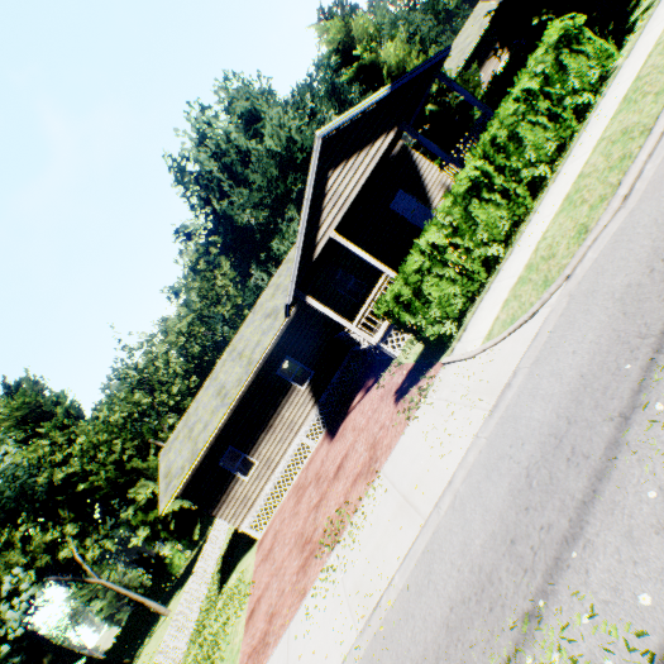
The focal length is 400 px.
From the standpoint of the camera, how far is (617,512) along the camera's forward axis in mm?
3633

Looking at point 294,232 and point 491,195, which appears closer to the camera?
point 491,195

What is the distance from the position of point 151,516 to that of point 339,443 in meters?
31.8

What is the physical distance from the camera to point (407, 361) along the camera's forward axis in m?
13.4

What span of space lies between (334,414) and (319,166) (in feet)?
35.9

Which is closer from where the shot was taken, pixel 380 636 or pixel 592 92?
pixel 380 636

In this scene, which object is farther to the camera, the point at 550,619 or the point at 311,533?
the point at 311,533

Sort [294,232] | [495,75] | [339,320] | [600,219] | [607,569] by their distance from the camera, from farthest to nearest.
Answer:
[294,232] → [495,75] → [339,320] → [600,219] → [607,569]

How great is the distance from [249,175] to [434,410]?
5263 centimetres

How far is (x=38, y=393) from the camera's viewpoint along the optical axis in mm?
39725

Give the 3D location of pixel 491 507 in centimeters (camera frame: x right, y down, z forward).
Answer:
(213, 236, 524)

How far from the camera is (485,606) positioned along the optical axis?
14.3 feet

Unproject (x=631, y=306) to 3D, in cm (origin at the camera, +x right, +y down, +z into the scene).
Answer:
(385, -31, 517)

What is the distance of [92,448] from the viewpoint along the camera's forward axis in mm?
37804

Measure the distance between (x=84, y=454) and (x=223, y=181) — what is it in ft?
129

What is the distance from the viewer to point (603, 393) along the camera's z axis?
469cm

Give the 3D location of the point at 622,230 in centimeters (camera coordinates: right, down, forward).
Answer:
(457, -157, 640)

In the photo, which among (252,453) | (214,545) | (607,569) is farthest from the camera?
(214,545)

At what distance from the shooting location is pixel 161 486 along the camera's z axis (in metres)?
19.2

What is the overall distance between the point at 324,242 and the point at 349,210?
8.82 ft

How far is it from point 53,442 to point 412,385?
134 ft

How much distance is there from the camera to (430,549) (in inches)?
232

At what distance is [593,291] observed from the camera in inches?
241
